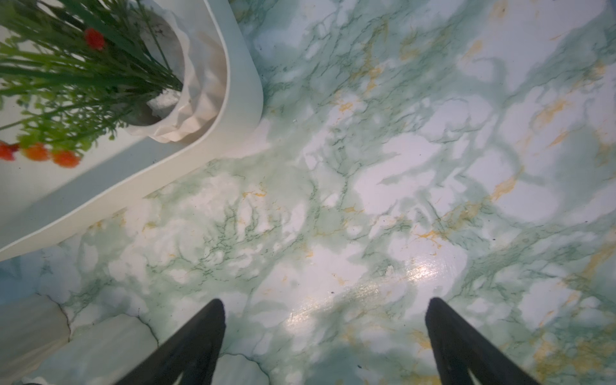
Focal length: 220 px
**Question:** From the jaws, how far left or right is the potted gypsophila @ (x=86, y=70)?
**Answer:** left 11.4 centimeters

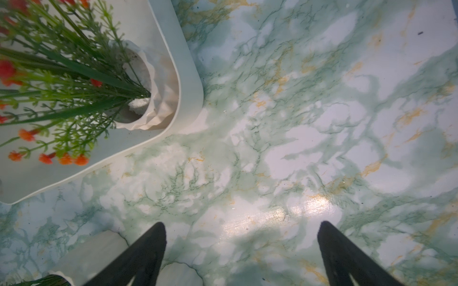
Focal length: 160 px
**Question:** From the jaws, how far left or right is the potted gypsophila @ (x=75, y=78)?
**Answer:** left 11.7 centimeters

